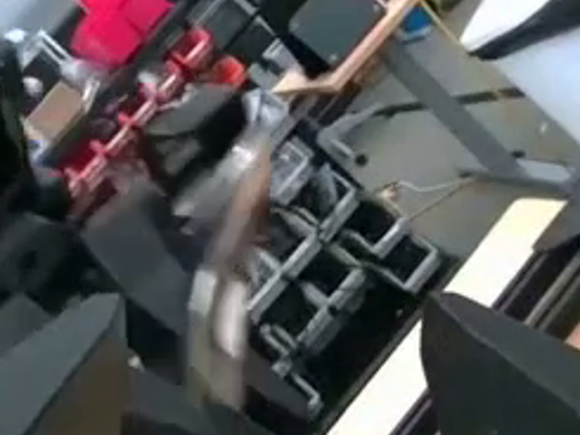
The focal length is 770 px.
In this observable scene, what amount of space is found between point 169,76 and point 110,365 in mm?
2126

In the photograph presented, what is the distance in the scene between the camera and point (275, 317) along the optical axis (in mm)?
2247

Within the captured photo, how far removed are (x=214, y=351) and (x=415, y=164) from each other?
10.774 ft

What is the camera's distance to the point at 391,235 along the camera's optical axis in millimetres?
2320

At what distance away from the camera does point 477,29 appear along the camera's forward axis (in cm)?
212.7

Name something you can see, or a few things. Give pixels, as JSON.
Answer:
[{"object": "spoon", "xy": [226, 263]}]

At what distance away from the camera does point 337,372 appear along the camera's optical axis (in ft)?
7.532

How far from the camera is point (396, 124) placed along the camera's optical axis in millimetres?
3952

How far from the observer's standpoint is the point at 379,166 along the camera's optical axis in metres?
3.702

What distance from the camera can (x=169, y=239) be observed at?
20.7cm

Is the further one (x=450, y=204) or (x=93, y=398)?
(x=450, y=204)

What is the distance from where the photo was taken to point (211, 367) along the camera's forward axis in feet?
0.571

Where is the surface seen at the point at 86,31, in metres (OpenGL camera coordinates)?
(-0.583, 0.530, -2.114)

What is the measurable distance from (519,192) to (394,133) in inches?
51.76

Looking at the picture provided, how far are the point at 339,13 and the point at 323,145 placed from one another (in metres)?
0.440

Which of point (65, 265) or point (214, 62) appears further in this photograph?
point (214, 62)

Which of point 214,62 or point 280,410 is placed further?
point 214,62

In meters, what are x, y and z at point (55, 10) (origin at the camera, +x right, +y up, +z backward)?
(-1.392, 1.228, -4.366)
